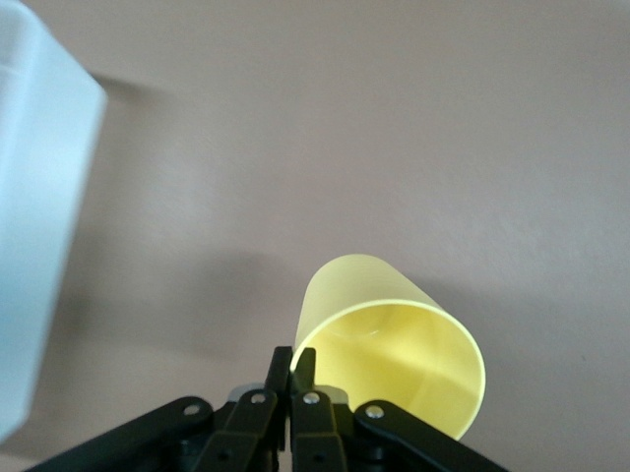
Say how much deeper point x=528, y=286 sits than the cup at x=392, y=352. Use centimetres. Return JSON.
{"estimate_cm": 13.2}

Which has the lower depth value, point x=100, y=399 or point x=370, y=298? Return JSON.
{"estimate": "point x=370, y=298"}

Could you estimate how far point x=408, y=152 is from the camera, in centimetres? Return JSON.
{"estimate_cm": 34.1}

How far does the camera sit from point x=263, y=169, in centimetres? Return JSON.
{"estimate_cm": 33.4}

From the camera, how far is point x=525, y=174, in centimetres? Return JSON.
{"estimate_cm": 34.7}

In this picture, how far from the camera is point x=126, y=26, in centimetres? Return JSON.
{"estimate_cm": 32.7}

